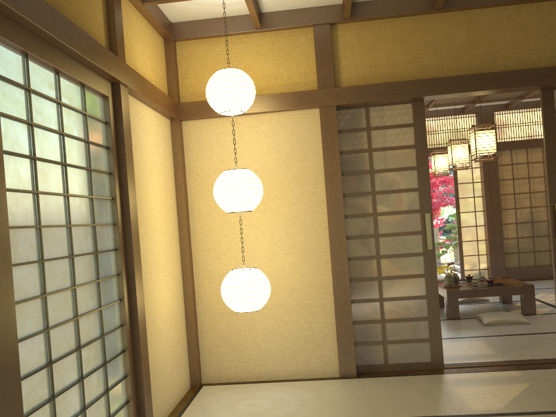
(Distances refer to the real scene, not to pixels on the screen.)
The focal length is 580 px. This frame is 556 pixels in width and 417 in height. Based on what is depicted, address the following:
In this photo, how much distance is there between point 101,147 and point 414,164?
266cm

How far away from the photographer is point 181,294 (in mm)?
4714

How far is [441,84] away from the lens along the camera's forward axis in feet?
15.3

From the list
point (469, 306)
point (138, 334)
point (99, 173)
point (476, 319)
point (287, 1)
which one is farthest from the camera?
point (469, 306)

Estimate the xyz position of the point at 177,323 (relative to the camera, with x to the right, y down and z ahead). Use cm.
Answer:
(-79, 91, 453)

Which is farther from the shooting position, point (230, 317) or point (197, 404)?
point (230, 317)

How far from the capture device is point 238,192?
401 centimetres

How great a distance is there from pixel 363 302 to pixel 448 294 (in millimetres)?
2366

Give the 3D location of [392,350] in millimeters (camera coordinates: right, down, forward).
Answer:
(964, 1197, 4872)

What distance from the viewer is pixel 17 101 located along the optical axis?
2.43 metres

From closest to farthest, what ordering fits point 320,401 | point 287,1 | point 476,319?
point 320,401 < point 287,1 < point 476,319

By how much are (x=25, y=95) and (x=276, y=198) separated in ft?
8.57

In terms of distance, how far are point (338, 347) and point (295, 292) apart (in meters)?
0.57

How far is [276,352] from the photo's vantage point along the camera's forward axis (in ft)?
15.8

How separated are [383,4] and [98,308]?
10.7ft

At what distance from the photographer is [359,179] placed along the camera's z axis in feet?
16.1

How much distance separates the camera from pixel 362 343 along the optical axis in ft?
16.0

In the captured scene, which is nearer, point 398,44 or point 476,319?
point 398,44

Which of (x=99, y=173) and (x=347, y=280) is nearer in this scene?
(x=99, y=173)

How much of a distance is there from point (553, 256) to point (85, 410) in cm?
380

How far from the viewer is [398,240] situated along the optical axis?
4.88 metres

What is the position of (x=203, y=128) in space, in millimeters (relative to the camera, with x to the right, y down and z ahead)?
(-624, -672, 4903)

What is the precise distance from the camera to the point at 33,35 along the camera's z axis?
2.55 m
